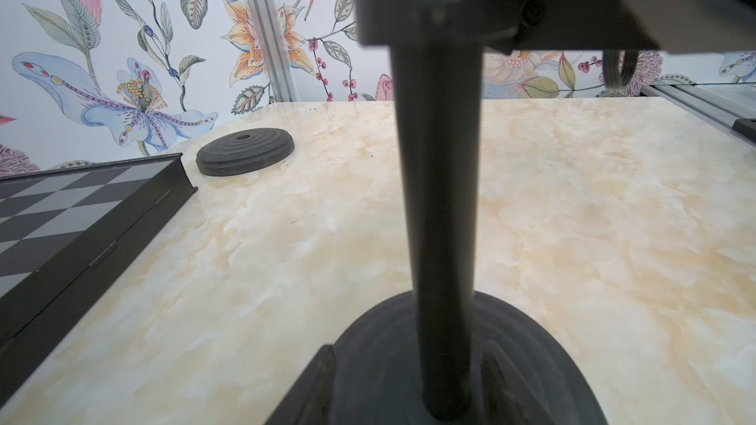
Question: To tow the black ribbed disc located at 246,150 toward the nearer side edge of the picture, do you pull it right?
Answer: No

Question: Does a leftward nudge carry the black ribbed disc toward the centre or away from the centre of the image?
Answer: Away from the centre

Question: If every pixel's y were replaced by height minus y, which side would the black chessboard located at 78,219 land on, right or left?
Answer: Left

